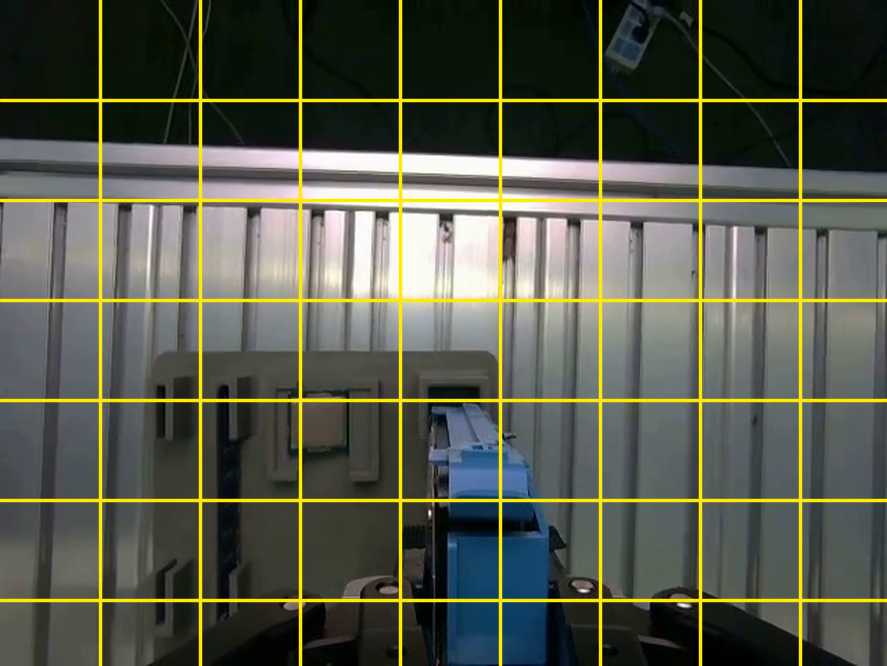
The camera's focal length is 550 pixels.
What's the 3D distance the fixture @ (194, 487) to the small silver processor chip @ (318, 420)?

0.087m

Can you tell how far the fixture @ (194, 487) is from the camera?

0.329m

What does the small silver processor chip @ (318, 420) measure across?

0.033m

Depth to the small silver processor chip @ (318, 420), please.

0.322m

